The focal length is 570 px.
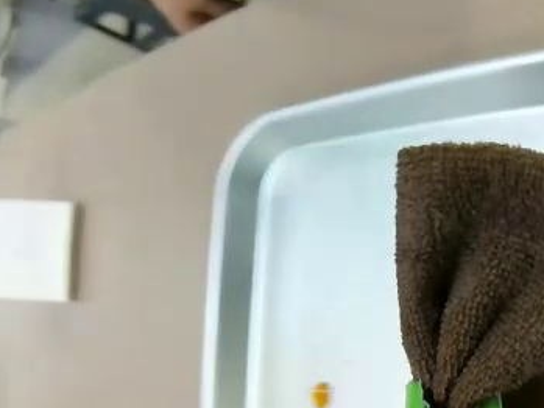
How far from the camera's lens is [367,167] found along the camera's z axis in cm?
30.9

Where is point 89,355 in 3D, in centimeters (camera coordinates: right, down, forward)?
(-18.6, 14.8, 53.8)

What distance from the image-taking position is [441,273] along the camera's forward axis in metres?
0.12

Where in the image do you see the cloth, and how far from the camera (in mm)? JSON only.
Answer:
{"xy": [512, 253], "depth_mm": 117}

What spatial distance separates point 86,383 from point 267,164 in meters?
0.33

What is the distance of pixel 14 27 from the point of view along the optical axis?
3901 millimetres

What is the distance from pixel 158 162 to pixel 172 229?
6.7cm

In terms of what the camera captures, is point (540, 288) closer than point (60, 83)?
Yes

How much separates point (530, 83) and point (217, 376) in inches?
9.87

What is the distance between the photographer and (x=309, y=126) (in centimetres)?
32.7

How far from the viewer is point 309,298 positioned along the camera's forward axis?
32.7cm

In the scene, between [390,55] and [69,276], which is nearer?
[390,55]

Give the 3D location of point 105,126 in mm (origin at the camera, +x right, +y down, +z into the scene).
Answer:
(-174, -81, 573)

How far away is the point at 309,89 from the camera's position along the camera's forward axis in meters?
0.35

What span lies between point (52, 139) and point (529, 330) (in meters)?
0.68

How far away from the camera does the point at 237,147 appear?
0.36 metres

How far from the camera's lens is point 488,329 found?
11.9 centimetres

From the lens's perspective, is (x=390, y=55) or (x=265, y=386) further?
(x=265, y=386)
